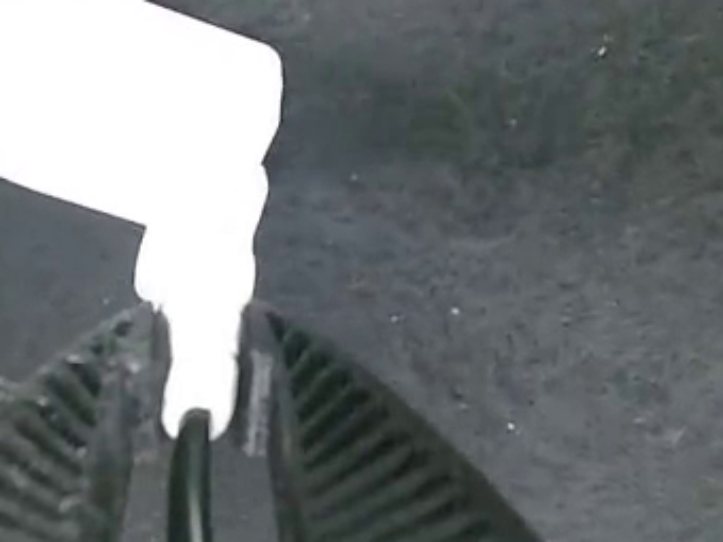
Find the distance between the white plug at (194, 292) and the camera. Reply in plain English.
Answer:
The estimated depth of the white plug at (194, 292) from the camera is 13.5 centimetres.
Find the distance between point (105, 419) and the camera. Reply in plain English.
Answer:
The estimated depth of point (105, 419) from the camera is 10.6 centimetres.
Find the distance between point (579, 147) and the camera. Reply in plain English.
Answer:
The estimated depth of point (579, 147) from the camera is 16.5 centimetres.
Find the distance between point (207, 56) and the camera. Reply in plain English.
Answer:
The estimated depth of point (207, 56) from the camera is 14.1 centimetres.
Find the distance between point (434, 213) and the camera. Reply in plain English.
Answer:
The estimated depth of point (434, 213) from the camera is 17.2 centimetres.
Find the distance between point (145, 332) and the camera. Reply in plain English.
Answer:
The estimated depth of point (145, 332) from the camera is 12.4 centimetres.
